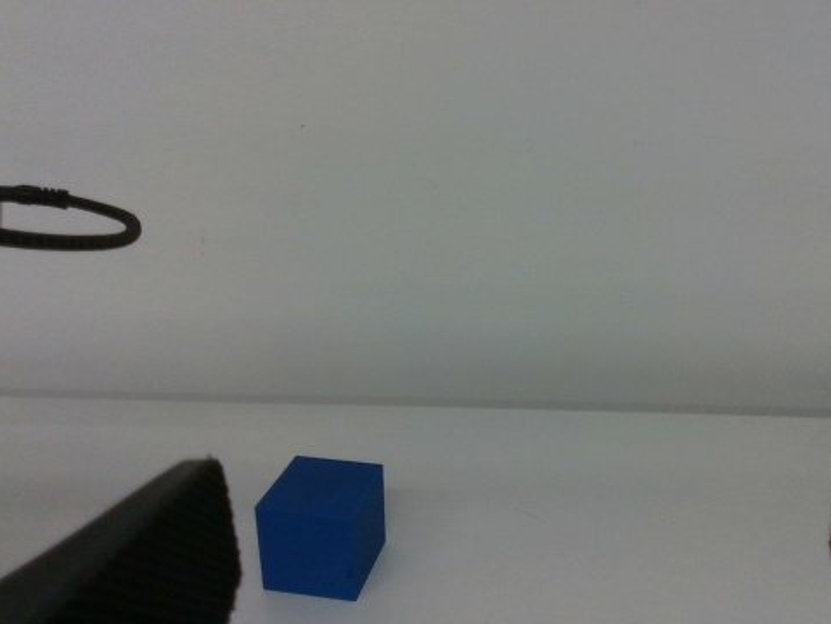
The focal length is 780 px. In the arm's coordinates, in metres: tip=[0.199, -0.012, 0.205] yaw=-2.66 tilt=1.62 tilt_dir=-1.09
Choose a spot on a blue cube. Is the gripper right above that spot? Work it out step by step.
Blue cube: pixel (322, 505)
Going straight down, the gripper lands: below the image
Error right in the image: about -0.093 m
Error up in the image: about 0.253 m
Image right, in the arm's axes = (cos(yaw), sin(yaw)) = (cos(-2.66), sin(-2.66)) = (-0.886, -0.463)
Image up, in the arm's axes = (-sin(yaw), cos(yaw)) = (0.463, -0.886)
Move = error right * image right + error up * image up = -0.093 * (-0.886, -0.463) + 0.253 * (0.463, -0.886) = (0.200, -0.181) m
Goal = tip + move = (0.199, -0.012) + (0.200, -0.181) = (0.399, -0.193) m
Length of the move = sqrt(0.200^2 + (-0.181)^2) = 0.270 m
Lined up (within 0.02 m)? 0.270 >= 0.02, so no
